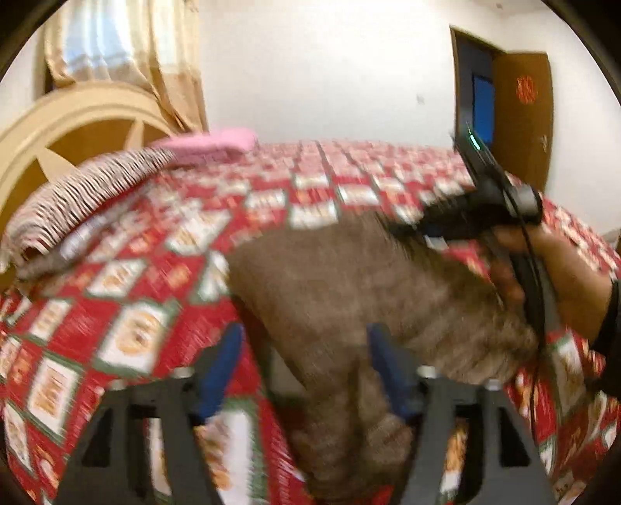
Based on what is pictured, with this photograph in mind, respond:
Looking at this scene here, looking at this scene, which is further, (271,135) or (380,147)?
(271,135)

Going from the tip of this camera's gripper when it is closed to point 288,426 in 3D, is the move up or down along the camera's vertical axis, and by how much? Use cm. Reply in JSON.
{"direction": "down", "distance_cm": 7.2}

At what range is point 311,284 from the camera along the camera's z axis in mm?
196

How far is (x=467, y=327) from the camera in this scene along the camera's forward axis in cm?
15.5

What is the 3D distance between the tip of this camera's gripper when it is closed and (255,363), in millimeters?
68

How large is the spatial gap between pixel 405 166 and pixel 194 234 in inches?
28.15

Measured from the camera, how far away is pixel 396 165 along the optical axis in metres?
0.731

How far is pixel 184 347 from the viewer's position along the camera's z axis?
0.177 metres

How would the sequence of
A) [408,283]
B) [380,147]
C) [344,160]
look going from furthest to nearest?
[380,147] → [344,160] → [408,283]

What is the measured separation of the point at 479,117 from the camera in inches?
110.40

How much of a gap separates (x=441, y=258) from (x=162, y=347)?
28.5 centimetres

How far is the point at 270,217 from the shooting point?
0.395 m

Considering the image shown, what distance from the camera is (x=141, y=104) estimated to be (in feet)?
2.611

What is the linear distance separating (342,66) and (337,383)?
2.355 metres

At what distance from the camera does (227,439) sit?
0.398 ft

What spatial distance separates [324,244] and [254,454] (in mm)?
199

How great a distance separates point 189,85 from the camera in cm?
117.0

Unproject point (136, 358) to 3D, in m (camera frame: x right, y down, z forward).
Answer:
(-0.149, 0.083, 0.160)

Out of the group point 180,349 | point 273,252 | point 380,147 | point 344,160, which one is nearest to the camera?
point 180,349

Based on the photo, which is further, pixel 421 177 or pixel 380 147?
pixel 380 147

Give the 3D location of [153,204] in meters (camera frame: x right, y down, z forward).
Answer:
(-0.405, -0.163, 0.532)

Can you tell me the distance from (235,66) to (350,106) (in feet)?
3.633

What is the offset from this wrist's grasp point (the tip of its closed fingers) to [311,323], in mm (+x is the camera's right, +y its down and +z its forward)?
(6, 6, 34)

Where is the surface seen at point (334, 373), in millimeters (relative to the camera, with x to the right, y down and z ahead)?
(19, 68, 137)

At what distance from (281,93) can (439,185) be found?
5.868ft

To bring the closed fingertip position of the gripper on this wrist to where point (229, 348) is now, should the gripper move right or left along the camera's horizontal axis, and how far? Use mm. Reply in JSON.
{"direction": "left", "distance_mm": 33}

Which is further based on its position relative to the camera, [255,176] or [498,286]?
[255,176]
